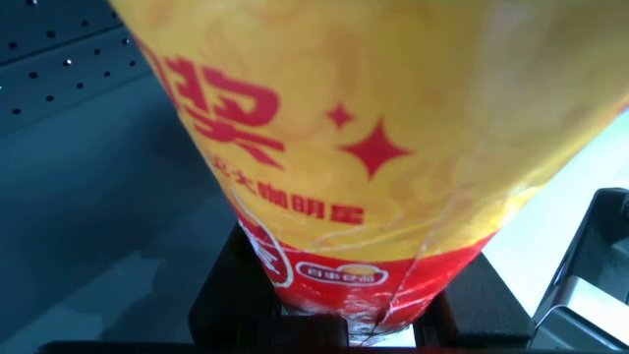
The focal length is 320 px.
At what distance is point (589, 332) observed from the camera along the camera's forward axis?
1.036ft

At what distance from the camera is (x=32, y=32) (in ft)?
0.802

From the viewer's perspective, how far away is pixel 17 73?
0.249 metres

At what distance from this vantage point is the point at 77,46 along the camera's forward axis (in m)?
0.269

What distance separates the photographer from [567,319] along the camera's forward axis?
1.063 feet

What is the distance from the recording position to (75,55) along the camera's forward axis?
0.271 meters

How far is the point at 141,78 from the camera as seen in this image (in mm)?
320
